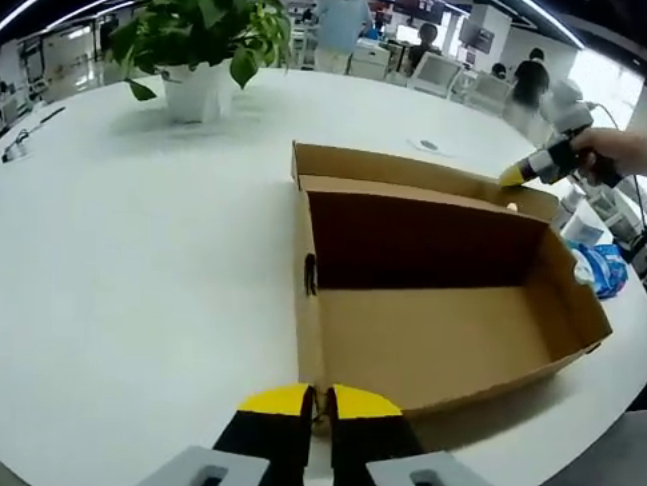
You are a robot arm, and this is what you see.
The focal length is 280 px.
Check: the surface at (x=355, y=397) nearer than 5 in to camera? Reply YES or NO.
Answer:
YES
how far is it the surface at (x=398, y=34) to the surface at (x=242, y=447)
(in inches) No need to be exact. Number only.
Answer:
134
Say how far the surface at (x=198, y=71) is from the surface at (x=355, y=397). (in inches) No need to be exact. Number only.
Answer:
21
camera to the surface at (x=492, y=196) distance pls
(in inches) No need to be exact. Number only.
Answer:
14
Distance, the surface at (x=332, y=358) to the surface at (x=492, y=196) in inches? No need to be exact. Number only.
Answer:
13
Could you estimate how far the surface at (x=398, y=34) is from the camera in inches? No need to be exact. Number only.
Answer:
93
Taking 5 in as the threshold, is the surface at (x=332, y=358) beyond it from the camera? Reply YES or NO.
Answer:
YES
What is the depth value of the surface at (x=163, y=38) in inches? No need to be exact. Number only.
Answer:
12
